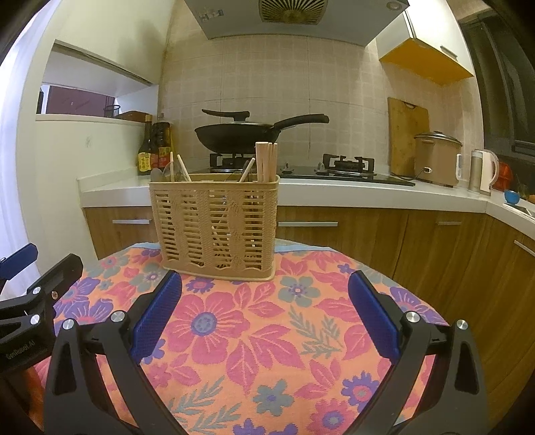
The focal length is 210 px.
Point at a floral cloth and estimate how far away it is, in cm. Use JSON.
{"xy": [281, 355], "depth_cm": 17.3}
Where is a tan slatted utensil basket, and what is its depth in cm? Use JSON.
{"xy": [216, 225], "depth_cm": 27.0}
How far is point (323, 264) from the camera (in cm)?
33.6
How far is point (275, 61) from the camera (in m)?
0.847
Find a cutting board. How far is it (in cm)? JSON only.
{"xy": [407, 119], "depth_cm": 88.4}
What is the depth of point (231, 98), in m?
0.916
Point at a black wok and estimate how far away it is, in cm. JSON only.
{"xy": [238, 136], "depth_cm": 61.4}
